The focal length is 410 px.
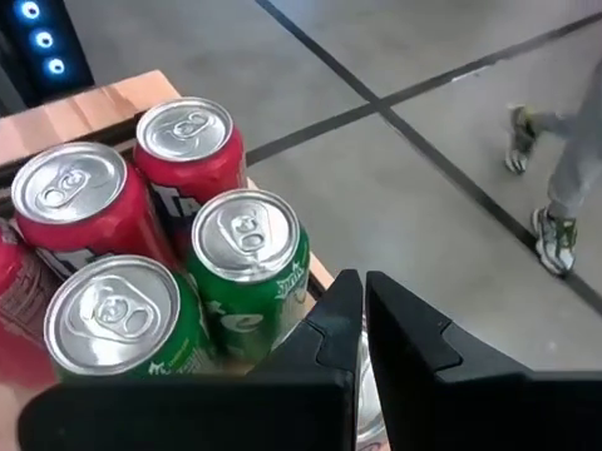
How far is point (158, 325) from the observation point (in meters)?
0.177

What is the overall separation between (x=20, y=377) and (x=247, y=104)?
181.2cm

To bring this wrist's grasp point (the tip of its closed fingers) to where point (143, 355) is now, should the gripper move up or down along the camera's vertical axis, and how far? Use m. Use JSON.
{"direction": "down", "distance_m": 0.035}

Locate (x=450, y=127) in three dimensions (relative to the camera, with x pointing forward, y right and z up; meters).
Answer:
(1.896, 0.719, 0.471)

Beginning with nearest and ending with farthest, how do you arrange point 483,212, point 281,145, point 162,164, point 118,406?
point 118,406
point 162,164
point 483,212
point 281,145

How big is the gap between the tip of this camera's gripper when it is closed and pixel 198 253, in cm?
11.1

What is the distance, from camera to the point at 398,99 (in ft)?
6.560

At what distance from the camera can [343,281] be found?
97 millimetres

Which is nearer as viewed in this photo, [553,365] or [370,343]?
[370,343]

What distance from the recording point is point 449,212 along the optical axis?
160.5cm

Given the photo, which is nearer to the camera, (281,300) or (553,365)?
(281,300)

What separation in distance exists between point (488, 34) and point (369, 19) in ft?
2.402

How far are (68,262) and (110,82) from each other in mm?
2048

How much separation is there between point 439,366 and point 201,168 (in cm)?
20.1

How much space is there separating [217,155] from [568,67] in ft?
8.814

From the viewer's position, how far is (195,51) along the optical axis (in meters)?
2.160

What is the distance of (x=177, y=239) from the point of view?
278mm

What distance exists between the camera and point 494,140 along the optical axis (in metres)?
1.847

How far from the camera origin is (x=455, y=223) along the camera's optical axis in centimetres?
157.4

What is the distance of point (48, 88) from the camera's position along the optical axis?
183.4cm

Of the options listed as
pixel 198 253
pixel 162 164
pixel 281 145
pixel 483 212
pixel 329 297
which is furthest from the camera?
pixel 281 145

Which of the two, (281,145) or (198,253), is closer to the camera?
(198,253)

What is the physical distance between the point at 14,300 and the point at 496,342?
1.395 m

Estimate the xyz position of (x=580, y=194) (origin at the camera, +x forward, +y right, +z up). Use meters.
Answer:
(1.264, 0.917, 0.101)

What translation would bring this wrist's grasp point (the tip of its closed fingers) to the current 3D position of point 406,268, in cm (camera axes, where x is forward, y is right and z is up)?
(134.9, 36.8, -13.9)

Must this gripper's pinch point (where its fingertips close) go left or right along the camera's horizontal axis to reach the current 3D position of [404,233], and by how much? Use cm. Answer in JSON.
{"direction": "right", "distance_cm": 38.1}

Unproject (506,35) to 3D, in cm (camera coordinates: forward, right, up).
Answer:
(237.6, 125.3, 116.0)
